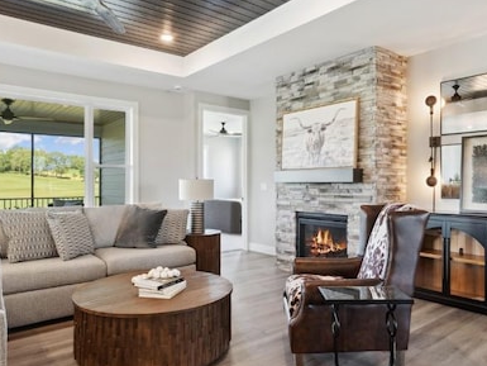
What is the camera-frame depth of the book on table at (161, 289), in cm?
252.0
